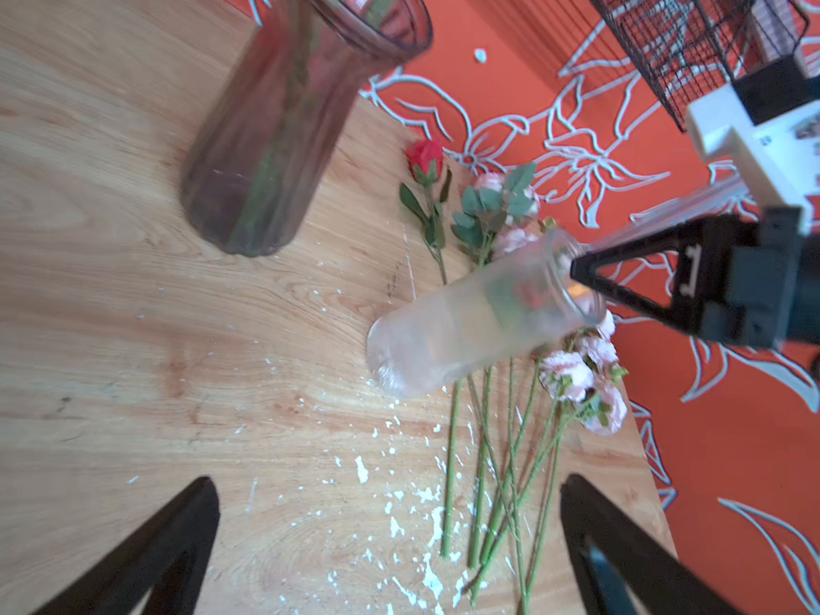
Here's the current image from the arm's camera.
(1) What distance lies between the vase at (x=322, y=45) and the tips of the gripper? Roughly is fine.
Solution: About 0.18 m
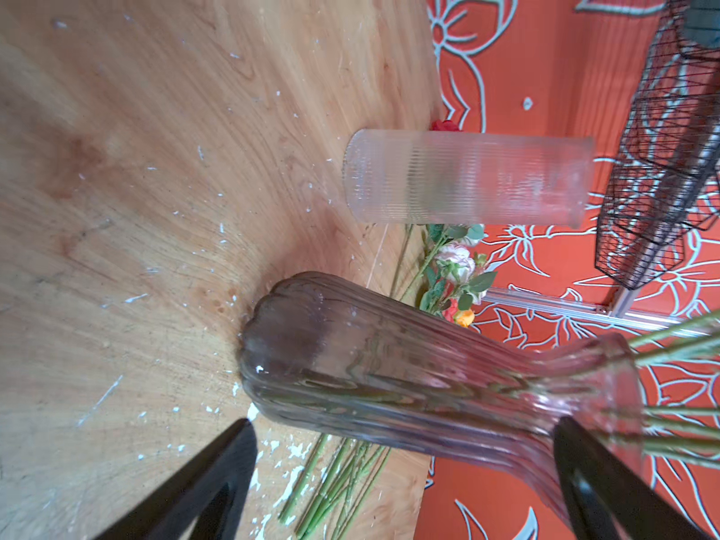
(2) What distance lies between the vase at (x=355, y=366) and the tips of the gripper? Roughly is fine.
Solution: About 0.09 m
